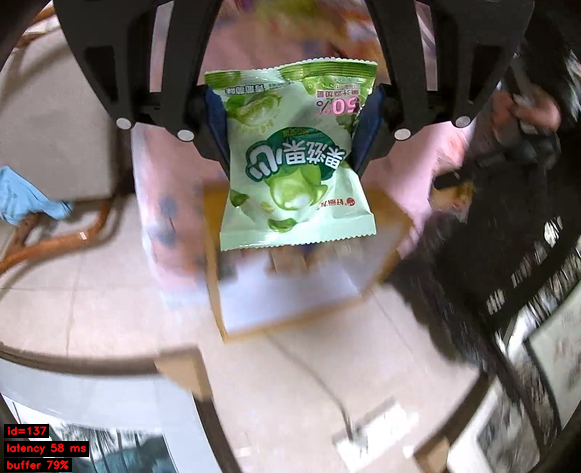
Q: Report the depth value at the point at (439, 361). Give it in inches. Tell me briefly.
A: Approximately 17.3 inches.
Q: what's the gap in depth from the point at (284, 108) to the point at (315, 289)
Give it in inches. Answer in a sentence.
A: I'd say 14.9 inches.
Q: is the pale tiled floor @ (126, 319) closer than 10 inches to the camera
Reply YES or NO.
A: NO
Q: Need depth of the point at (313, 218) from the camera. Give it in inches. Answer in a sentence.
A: The point at (313, 218) sits about 3.9 inches away.
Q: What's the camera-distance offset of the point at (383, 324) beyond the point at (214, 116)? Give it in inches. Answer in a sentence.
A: The gap is 17.4 inches.
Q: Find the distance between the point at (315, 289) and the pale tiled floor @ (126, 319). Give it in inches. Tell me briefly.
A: 16.7 inches or so.
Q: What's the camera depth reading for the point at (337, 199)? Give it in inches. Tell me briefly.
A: Roughly 3.9 inches.
